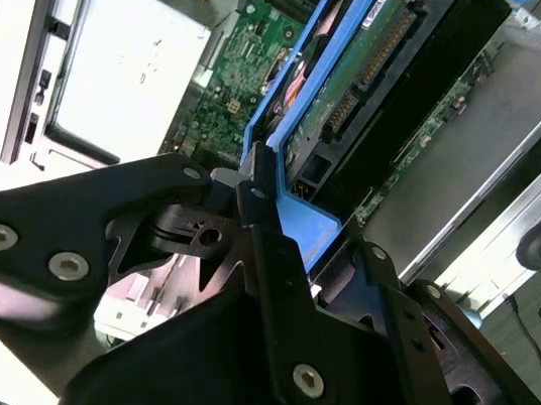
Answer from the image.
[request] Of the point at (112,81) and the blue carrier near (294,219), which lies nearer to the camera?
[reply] the blue carrier near (294,219)
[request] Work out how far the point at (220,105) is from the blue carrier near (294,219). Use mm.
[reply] approximately 325 mm
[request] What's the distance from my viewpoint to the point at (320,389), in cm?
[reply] approximately 6.5 cm
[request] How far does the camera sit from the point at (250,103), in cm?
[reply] approximately 43.1 cm
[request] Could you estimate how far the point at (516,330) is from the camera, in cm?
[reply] approximately 176.3 cm
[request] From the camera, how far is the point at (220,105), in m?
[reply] approximately 0.431 m
